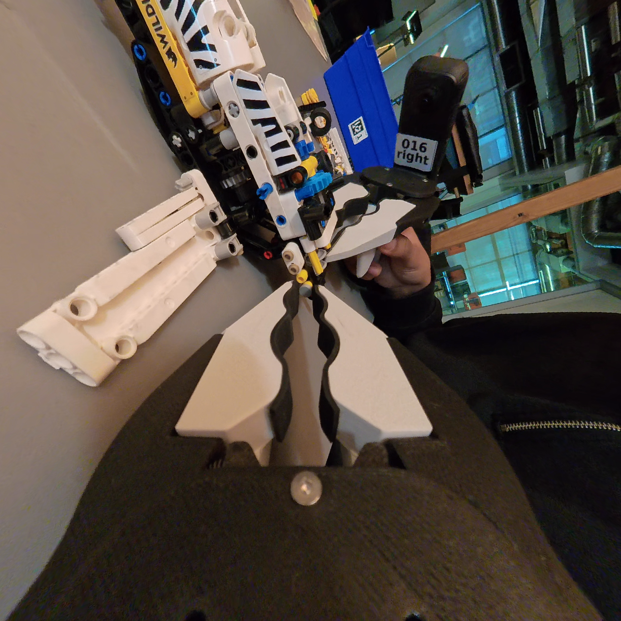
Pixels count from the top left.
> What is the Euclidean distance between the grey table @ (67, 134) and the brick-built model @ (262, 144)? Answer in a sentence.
A straight line from the grey table @ (67, 134) to the brick-built model @ (262, 144) would be 6.9 centimeters long.
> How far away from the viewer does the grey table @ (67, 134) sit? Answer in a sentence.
In this image, the depth of the grey table @ (67, 134) is roughly 9.2 centimeters.
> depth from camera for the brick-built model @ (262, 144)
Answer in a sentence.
In camera coordinates, the brick-built model @ (262, 144) has a depth of 11.5 centimeters.
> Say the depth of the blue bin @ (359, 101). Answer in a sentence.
The range from the camera to the blue bin @ (359, 101) is 50.9 centimeters.
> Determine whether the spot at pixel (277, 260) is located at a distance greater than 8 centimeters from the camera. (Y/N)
Y
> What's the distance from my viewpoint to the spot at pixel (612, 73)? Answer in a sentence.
In camera coordinates, the spot at pixel (612, 73) has a depth of 293.1 centimeters.
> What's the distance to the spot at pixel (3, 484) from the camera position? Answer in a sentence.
In camera coordinates, the spot at pixel (3, 484) has a depth of 6.1 centimeters.
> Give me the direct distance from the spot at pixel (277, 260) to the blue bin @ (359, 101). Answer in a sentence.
The vector from the spot at pixel (277, 260) to the blue bin @ (359, 101) has a length of 50.4 centimeters.
